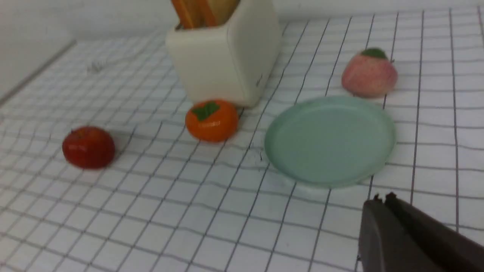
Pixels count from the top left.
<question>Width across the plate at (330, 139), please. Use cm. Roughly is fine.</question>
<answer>I'd put it at 19 cm.</answer>
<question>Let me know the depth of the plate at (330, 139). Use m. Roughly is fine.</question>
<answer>It's 0.51 m away.</answer>
